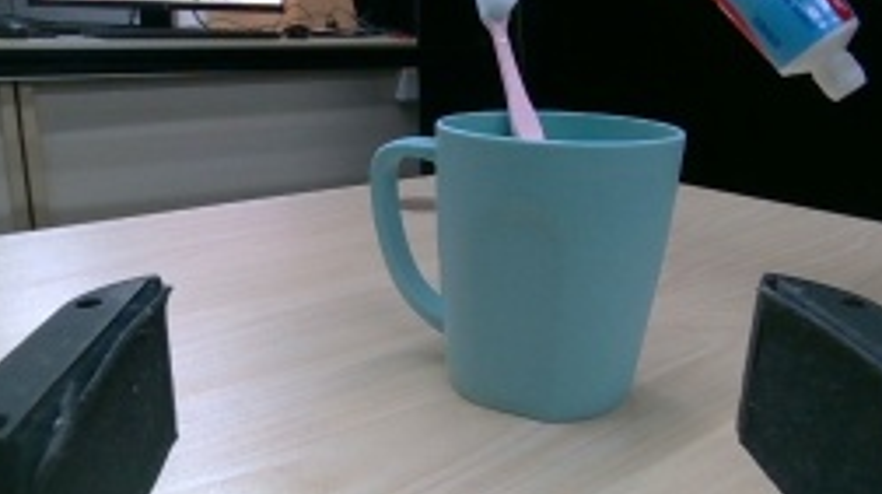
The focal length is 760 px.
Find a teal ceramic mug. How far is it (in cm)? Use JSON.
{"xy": [558, 204], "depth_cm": 24.0}
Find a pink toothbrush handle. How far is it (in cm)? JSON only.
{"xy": [523, 113], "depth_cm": 30.0}
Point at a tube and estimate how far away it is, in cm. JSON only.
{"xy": [785, 5], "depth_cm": 34.1}
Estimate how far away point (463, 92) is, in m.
1.473
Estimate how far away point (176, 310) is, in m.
0.370
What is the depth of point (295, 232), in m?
0.506
